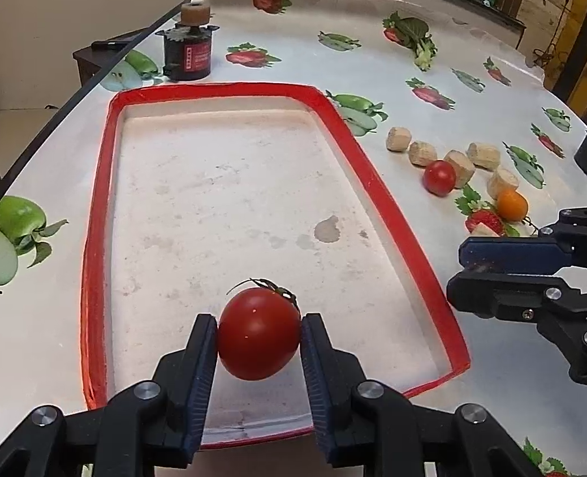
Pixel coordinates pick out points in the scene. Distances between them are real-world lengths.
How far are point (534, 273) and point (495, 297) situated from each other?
0.125 ft

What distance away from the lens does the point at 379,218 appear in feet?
0.866

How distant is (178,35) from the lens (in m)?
0.335

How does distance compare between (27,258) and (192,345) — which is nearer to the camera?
(192,345)

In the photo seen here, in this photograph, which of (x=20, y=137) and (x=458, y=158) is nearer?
(x=458, y=158)

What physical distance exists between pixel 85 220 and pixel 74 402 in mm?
132

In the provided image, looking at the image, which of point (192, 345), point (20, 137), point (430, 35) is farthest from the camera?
point (20, 137)

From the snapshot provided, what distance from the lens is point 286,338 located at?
118mm

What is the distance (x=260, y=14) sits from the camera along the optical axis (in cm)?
56.4

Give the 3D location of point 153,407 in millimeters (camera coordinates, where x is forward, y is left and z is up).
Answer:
(71, 32, -40)

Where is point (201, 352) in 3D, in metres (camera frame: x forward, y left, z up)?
(0.097, 0.027, -0.034)

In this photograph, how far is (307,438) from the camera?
164 millimetres

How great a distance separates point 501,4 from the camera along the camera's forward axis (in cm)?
105.9

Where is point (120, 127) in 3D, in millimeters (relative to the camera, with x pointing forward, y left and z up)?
(285, 160, 105)

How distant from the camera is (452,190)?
326mm

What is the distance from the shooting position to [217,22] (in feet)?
1.705

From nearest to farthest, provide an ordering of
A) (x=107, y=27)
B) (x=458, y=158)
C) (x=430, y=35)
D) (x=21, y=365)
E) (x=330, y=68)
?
(x=21, y=365)
(x=458, y=158)
(x=330, y=68)
(x=430, y=35)
(x=107, y=27)

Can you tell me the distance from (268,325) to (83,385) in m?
0.097

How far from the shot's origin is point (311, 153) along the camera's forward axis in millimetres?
313

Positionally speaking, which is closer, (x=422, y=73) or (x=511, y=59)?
(x=422, y=73)

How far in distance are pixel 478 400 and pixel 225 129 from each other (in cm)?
30.8

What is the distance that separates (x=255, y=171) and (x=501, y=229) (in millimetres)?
248

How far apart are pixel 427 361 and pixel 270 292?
13.8 centimetres
